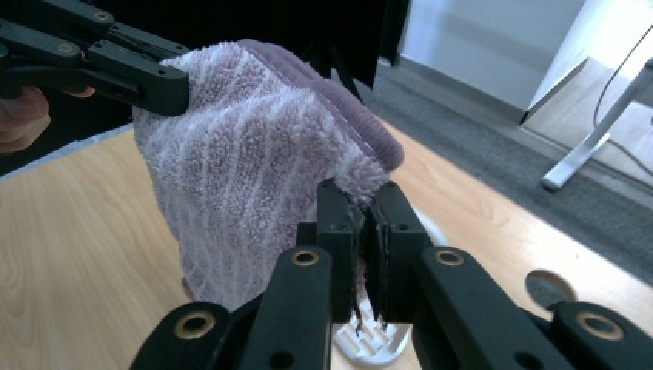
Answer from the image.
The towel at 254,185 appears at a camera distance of 5.1 in.
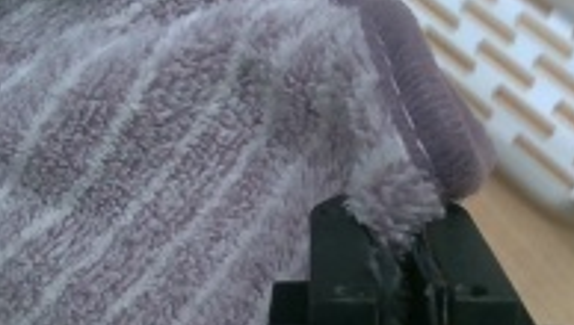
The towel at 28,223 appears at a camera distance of 6.0 in.
